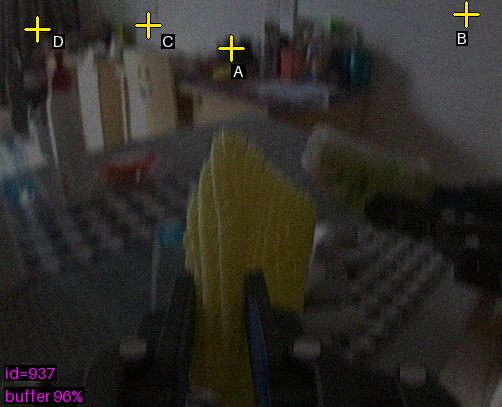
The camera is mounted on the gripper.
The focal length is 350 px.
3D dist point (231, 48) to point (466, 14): 0.92 m
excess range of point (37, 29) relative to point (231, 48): 1.37 m
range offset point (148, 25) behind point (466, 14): 1.22 m
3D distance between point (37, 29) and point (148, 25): 1.65 m
